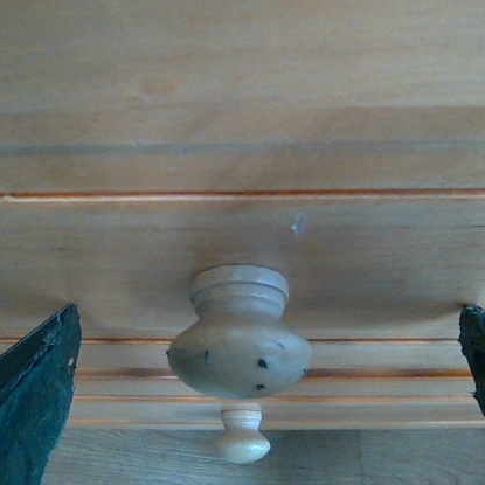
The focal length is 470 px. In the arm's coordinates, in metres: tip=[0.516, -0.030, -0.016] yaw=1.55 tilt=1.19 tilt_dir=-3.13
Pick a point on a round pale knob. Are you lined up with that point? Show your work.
Round pale knob: at (242, 444)
Where the gripper would land, going straight down: (260, 314)
Error right in the picture ≈ -0.008 m
Error up in the picture ≈ -0.001 m
Picture right, in the arm's axes = (cos(yaw), sin(yaw)) = (cos(1.55), sin(1.55)) = (0.021, 1.000)
Picture up, in the arm's axes = (-sin(yaw), cos(yaw)) = (-1.000, 0.021)
Move = error right × picture right + error up × picture up = -0.008 × (0.021, 1.000) + (-0.001) × (-1.000, 0.021) = (0.001, -0.008) m
Goal = tip + move = (0.516, -0.030) + (0.001, -0.008) = (0.517, -0.038) m
Length of the move = √(0.001² + (-0.008)²) = 0.008 m
Lined up (within 0.02 m)? 0.008 < 0.02, so yes
